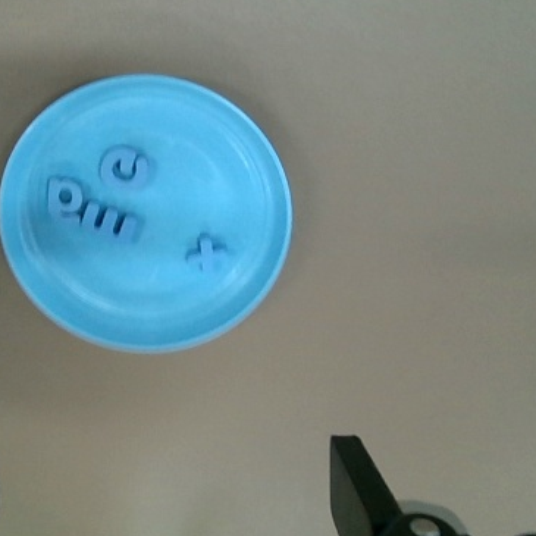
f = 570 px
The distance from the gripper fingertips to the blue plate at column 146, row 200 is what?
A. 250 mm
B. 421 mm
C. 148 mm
A.

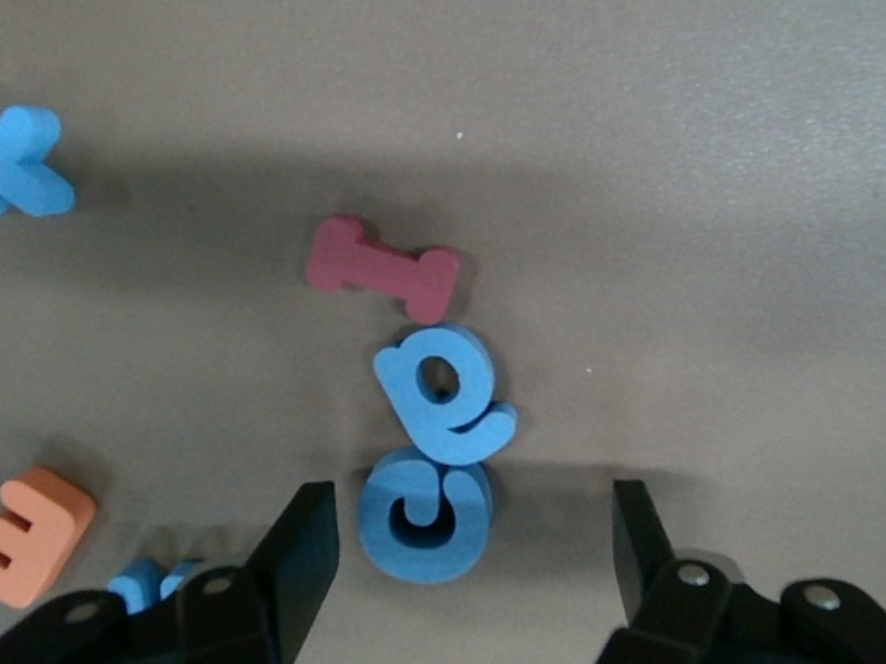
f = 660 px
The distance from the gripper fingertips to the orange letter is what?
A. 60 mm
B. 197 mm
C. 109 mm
C.

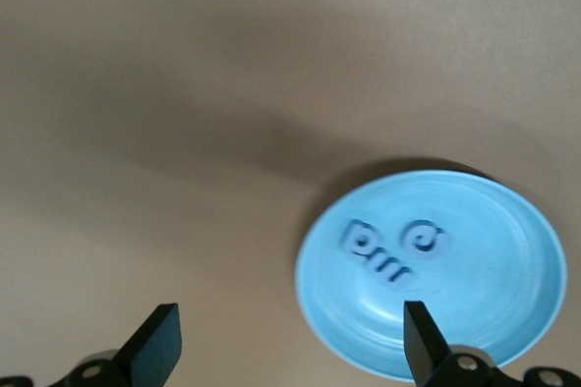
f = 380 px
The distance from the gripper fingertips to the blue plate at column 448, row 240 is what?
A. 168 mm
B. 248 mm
A.

